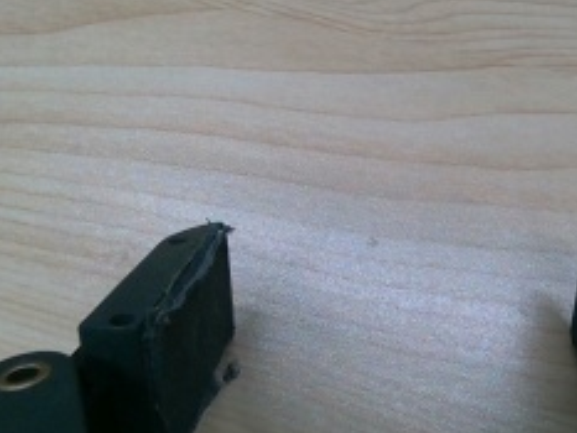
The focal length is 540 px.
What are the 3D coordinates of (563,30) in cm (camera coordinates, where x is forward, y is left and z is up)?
(13.8, -7.4, 5.0)

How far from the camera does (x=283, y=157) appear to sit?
126 millimetres

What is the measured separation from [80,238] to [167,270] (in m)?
0.051

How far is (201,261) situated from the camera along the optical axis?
0.272ft

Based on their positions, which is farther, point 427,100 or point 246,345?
point 427,100

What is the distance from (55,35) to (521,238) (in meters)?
0.131

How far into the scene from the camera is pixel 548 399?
0.092m

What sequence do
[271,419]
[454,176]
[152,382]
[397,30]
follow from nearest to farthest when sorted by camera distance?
[152,382] < [271,419] < [454,176] < [397,30]

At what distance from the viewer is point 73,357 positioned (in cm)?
6.9

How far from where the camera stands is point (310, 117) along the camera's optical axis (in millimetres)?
131

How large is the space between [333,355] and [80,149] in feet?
0.255

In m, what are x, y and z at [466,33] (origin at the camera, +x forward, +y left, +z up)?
(0.141, -0.048, 0.049)

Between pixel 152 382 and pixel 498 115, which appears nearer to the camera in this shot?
pixel 152 382

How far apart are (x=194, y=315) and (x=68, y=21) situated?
0.377 feet

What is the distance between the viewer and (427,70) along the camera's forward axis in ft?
0.445

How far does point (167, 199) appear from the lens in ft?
0.407

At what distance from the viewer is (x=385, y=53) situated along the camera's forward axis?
14.0cm

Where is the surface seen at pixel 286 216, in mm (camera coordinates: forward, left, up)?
(118, 0, 0)

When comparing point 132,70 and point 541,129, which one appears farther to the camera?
point 132,70

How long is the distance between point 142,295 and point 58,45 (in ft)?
0.350

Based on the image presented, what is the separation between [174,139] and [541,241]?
0.284 ft

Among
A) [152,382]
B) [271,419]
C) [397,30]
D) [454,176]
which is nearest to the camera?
[152,382]

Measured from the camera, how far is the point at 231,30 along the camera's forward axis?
0.150 meters
